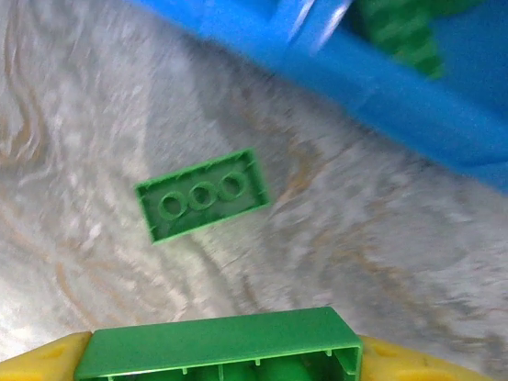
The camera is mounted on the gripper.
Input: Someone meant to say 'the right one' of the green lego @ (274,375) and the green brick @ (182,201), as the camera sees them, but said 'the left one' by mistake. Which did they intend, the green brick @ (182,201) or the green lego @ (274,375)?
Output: The green lego.
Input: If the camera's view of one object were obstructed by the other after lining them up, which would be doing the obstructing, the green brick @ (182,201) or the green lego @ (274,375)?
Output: The green lego.
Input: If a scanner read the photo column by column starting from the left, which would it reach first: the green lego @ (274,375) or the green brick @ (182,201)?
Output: The green brick.
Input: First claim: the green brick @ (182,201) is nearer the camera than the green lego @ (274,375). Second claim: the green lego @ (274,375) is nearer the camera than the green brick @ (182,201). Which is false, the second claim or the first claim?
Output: The first claim.
